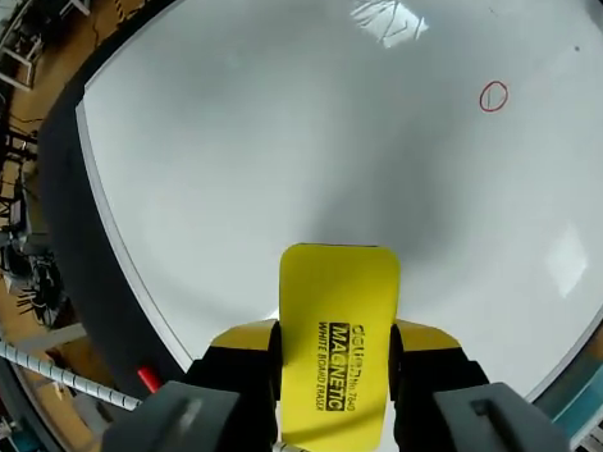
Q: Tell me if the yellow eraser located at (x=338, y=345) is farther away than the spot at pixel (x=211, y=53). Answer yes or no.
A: No
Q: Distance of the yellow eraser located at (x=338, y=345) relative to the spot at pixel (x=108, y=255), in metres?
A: roughly 0.238 metres
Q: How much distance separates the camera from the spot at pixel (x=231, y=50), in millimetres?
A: Close to 199 millimetres.
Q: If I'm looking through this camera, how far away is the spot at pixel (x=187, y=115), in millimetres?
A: Close to 203 millimetres.
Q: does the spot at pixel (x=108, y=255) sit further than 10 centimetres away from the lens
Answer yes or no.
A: Yes
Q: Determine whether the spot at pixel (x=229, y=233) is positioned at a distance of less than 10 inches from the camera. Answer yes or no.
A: Yes
